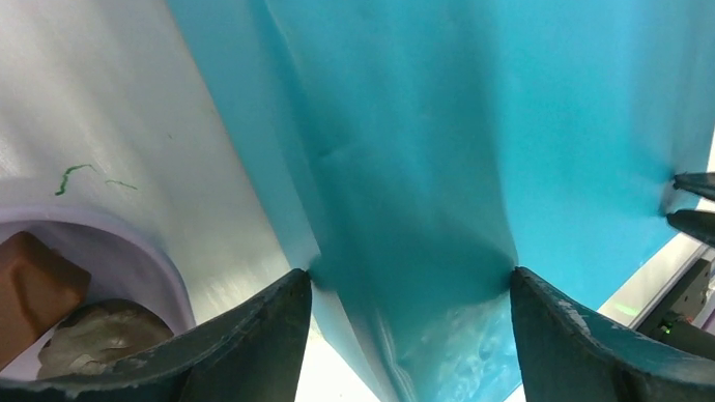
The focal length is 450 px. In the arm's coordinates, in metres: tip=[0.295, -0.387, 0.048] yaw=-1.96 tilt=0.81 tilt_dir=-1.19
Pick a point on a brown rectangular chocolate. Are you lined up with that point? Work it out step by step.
Brown rectangular chocolate: pixel (16, 294)
Where the gripper would land if lowered straight down: (409, 273)
Error right in the image ≈ -0.098 m
Error up in the image ≈ 0.017 m, ignoring height (the point only appears below the landing spot because of the viewpoint)
Image right, in the arm's axes = (cos(yaw), sin(yaw)) = (cos(-1.96), sin(-1.96)) = (-0.379, -0.925)
Image up, in the arm's axes = (-sin(yaw), cos(yaw)) = (0.925, -0.379)
Move = error right × image right + error up × image up = -0.098 × (-0.379, -0.925) + 0.017 × (0.925, -0.379) = (0.053, 0.084) m
Target = tip + move = (0.295, -0.387) + (0.053, 0.084) = (0.348, -0.303) m
Distance to move = √(0.053² + 0.084²) = 0.099 m
Lined up (within 0.02 m)? 0.099 ≥ 0.02, so no
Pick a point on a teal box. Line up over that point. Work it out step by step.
Teal box: pixel (466, 103)
Where the gripper would land if lowered straight down: (409, 273)
Error right in the image ≈ 0.002 m
Error up in the image ≈ 0.057 m
Image right, in the arm's axes = (cos(yaw), sin(yaw)) = (cos(-1.96), sin(-1.96)) = (-0.379, -0.925)
Image up, in the arm's axes = (-sin(yaw), cos(yaw)) = (0.925, -0.379)
Move = error right × image right + error up × image up = 0.002 × (-0.379, -0.925) + 0.057 × (0.925, -0.379) = (0.052, -0.023) m
Target = tip + move = (0.295, -0.387) + (0.052, -0.023) = (0.347, -0.410) m
Distance to move = √(0.052² + (-0.023)²) = 0.057 m
Lined up before the move (within 0.02 m)? 0.057 ≥ 0.02, so no
